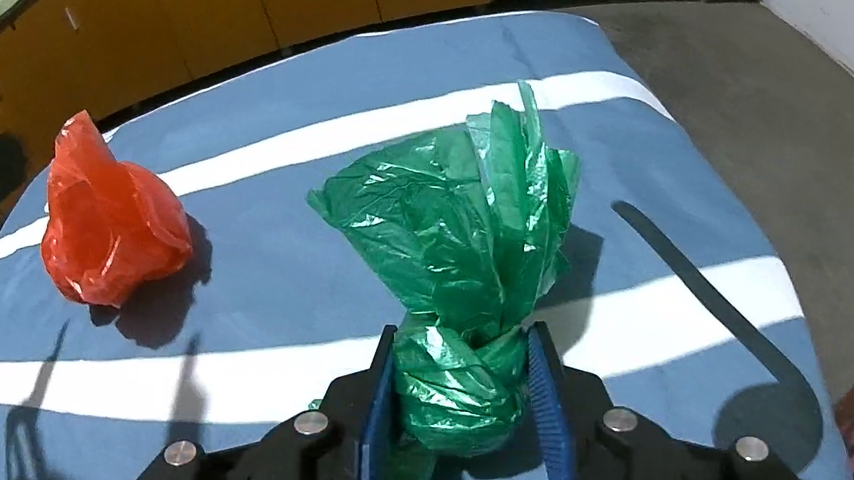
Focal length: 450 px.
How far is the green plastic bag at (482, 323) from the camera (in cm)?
10.7
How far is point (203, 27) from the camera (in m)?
1.246
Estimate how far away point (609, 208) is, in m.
0.168
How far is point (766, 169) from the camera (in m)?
0.827
